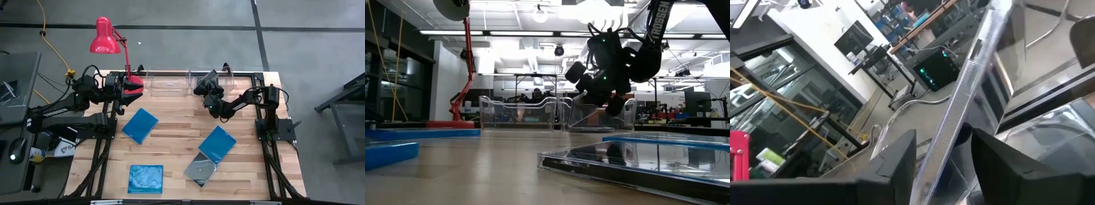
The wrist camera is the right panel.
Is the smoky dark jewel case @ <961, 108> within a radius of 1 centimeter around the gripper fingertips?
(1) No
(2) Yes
(1)
